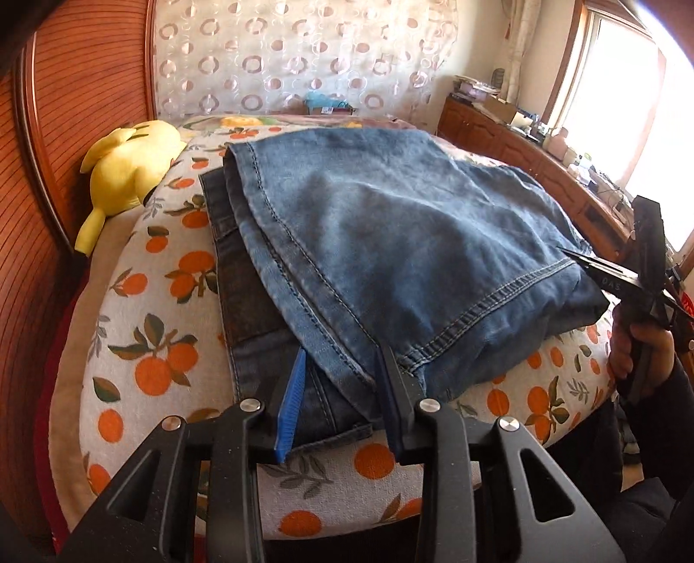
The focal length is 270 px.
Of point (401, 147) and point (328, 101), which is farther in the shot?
point (328, 101)

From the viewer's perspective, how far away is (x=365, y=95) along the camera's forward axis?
163.7 cm

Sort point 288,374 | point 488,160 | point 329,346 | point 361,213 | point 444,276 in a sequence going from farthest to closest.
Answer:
point 488,160 → point 361,213 → point 444,276 → point 329,346 → point 288,374

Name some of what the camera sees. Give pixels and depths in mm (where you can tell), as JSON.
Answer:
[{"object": "yellow plush toy", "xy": [129, 173], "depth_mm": 397}, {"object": "low wooden cabinet", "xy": [520, 147], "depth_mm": 1216}, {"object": "wooden headboard", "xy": [65, 129]}, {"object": "bedspread", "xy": [143, 328], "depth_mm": 134}]

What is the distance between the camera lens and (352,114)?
159.7cm

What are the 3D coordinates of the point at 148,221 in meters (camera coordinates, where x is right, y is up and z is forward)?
(-0.171, 0.062, 0.189)

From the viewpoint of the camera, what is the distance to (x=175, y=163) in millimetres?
256

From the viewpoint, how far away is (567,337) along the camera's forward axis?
19.2 cm

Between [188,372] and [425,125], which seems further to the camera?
[425,125]

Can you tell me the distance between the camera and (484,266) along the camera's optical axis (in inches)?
5.70

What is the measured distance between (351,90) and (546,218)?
191.4 cm

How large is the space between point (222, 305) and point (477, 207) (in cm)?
23.0

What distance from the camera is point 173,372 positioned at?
0.123m

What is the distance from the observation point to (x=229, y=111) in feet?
4.958

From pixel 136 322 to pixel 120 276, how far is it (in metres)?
0.050

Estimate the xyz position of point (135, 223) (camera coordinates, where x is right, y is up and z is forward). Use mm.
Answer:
(-449, 149, 446)

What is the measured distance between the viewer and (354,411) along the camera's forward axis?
0.110 metres

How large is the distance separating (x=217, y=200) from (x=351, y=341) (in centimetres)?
14.1
